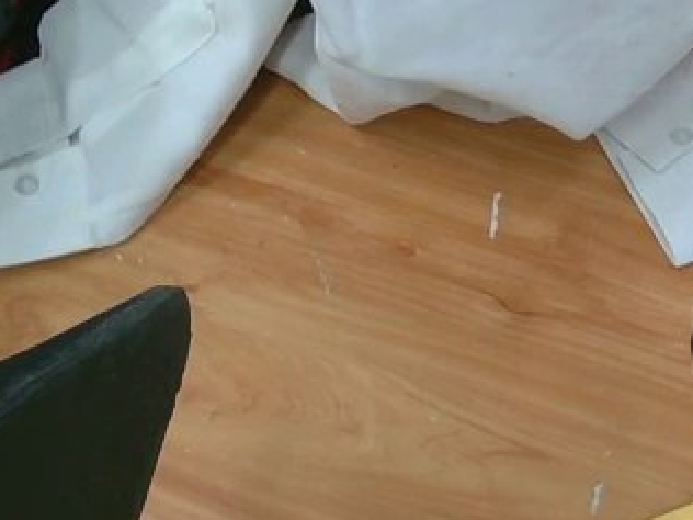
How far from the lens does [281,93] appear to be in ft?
1.553

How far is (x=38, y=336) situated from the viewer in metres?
0.424

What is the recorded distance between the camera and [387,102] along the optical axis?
0.386m

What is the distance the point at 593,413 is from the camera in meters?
0.370

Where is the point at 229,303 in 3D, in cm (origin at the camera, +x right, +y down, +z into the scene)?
(-5.4, 2.0, 41.8)

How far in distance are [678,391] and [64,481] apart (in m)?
0.314

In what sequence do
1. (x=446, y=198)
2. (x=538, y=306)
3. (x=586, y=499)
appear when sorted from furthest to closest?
(x=446, y=198), (x=538, y=306), (x=586, y=499)

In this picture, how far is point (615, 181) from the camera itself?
1.383 feet

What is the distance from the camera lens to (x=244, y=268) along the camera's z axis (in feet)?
1.398

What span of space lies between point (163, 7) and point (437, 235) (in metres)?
0.173

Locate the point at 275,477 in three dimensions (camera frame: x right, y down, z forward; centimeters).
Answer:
(-2.9, 9.2, 37.8)

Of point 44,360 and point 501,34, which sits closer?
point 44,360

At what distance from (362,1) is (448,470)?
0.648ft

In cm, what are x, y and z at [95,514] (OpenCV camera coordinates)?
(-3.3, 3.4, 12.4)

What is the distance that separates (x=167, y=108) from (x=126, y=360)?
12.37 inches

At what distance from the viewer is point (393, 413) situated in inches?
15.07

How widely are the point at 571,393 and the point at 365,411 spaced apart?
92 mm

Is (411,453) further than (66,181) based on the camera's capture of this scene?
No

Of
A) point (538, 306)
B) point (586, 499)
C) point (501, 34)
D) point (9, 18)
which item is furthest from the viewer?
point (9, 18)

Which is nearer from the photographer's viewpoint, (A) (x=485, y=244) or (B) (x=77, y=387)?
(B) (x=77, y=387)

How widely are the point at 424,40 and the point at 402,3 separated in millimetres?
16

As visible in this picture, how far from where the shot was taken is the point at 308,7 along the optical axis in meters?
0.446

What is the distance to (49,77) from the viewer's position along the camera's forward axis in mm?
464
